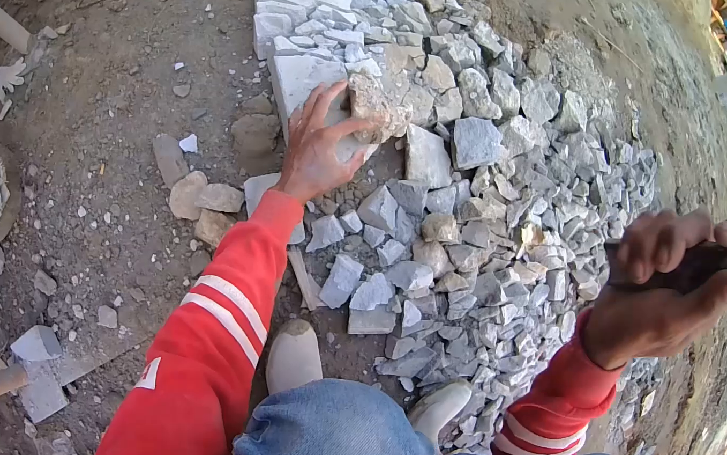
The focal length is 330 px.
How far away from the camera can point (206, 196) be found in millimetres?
559

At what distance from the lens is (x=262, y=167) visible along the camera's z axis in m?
0.64

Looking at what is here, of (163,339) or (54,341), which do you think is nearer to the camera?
(163,339)

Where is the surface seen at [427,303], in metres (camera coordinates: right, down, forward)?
(0.131, 0.151, 0.644)

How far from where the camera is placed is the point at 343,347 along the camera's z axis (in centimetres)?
62.9

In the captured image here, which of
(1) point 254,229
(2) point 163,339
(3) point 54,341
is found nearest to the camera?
(2) point 163,339

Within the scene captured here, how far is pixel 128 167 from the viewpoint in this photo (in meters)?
0.58

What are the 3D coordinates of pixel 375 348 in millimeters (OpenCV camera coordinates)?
(28, 247, 641)

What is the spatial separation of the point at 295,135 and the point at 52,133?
0.70m

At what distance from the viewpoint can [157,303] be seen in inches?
22.84

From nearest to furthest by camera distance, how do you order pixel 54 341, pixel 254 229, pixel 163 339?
pixel 163 339 → pixel 254 229 → pixel 54 341

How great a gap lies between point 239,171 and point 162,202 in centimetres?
18.2

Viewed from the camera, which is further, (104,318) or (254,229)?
(104,318)

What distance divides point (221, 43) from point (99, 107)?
1.112ft

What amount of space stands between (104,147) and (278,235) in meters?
0.54

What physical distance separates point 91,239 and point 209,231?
1.019 feet

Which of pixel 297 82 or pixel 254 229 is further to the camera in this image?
pixel 297 82

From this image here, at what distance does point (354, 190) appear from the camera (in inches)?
26.91

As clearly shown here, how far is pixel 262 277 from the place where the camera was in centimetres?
38.4

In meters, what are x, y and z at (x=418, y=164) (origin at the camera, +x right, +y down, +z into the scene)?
(0.114, -0.129, 0.664)

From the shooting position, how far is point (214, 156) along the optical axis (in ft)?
2.04

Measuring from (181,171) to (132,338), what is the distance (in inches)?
15.27

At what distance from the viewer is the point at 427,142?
0.68 m
